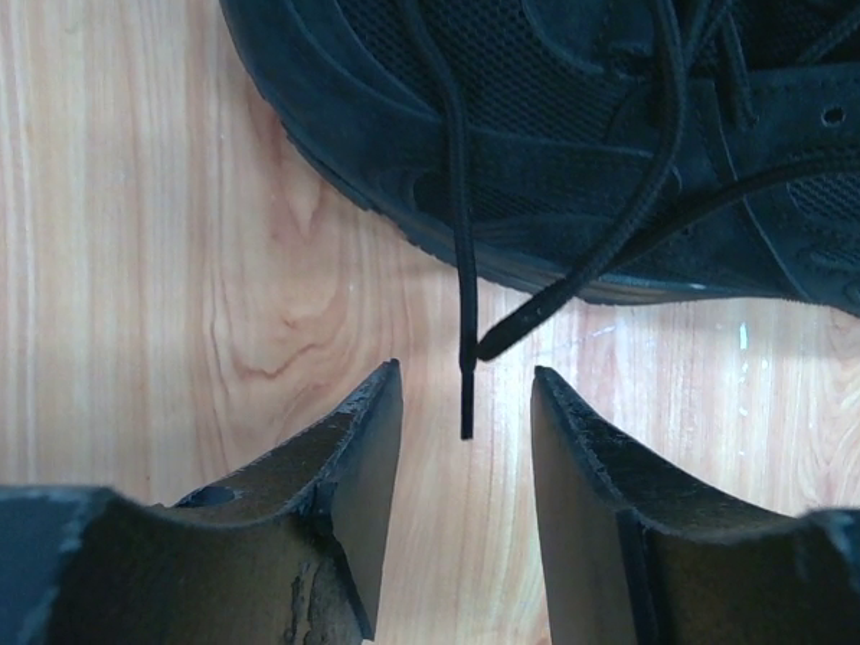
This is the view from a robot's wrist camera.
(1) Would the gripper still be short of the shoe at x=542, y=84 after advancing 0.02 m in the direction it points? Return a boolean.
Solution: True
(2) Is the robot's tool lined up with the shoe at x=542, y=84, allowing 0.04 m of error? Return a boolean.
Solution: False
